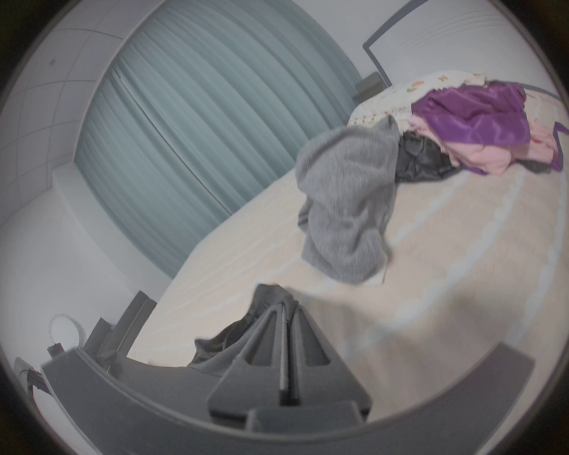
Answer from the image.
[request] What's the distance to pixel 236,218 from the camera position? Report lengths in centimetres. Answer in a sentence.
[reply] Measured from the camera, pixel 236,218 is 90.1 cm away.
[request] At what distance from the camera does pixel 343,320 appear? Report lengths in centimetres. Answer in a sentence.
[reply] Pixel 343,320 is at a depth of 12.6 cm.
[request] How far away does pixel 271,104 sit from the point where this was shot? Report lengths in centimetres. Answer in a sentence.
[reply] Measured from the camera, pixel 271,104 is 101.5 cm away.
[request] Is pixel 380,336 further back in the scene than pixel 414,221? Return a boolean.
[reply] False
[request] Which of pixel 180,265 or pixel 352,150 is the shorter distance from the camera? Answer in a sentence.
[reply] For pixel 180,265 versus pixel 352,150, closer to the camera is pixel 352,150.
